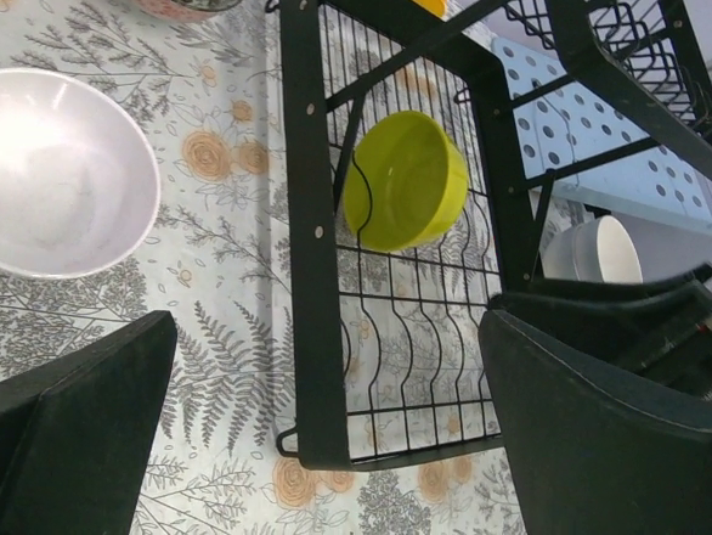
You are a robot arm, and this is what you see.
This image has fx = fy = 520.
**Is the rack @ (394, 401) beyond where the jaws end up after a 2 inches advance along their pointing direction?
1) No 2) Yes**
2)

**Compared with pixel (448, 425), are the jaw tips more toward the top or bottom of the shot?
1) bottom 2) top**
2)

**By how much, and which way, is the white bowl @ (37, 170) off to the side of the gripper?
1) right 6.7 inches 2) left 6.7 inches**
2)

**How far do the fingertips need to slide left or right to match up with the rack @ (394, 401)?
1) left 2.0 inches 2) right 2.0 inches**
2)

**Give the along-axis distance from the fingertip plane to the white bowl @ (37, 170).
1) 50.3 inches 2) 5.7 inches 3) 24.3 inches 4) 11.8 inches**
2)

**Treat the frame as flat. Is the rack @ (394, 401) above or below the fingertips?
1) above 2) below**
2)

